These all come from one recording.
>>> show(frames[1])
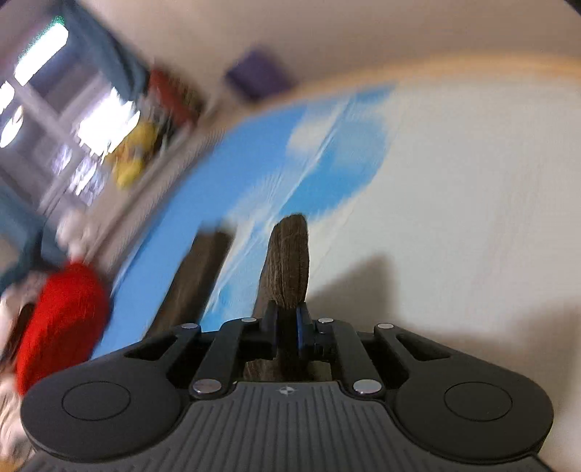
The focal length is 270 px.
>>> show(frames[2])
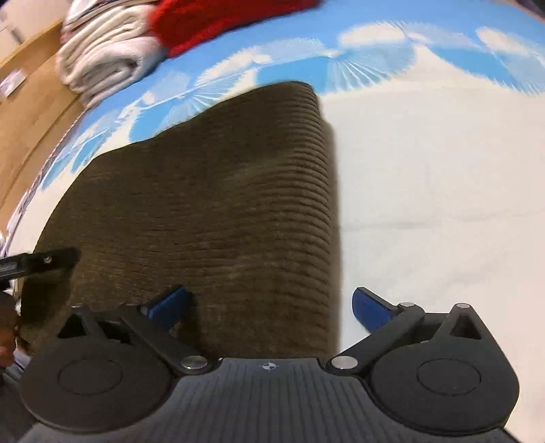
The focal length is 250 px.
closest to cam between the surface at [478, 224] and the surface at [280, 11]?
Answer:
the surface at [478, 224]
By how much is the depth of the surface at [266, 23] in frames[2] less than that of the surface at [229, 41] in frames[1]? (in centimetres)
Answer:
44.1 cm
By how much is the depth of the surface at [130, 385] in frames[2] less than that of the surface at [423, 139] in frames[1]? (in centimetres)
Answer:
28.6 cm
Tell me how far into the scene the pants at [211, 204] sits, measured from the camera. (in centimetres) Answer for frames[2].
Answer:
16.3 cm
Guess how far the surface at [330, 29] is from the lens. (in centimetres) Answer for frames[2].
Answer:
40.1 cm
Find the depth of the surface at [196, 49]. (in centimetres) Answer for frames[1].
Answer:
108.6 cm
